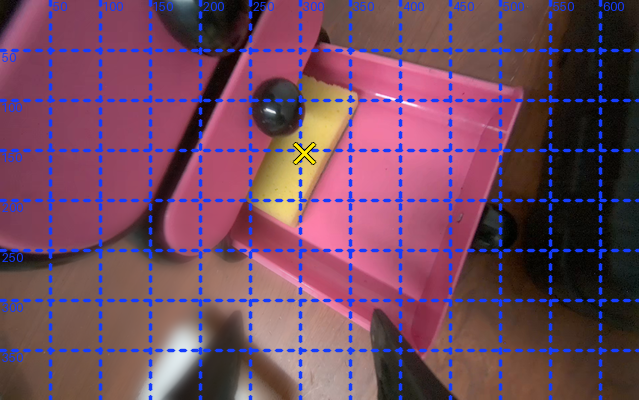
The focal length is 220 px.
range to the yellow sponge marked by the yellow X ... 183 millimeters
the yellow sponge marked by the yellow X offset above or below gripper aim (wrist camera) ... 36 millimeters up
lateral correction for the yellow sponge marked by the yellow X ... 5 millimeters to the left
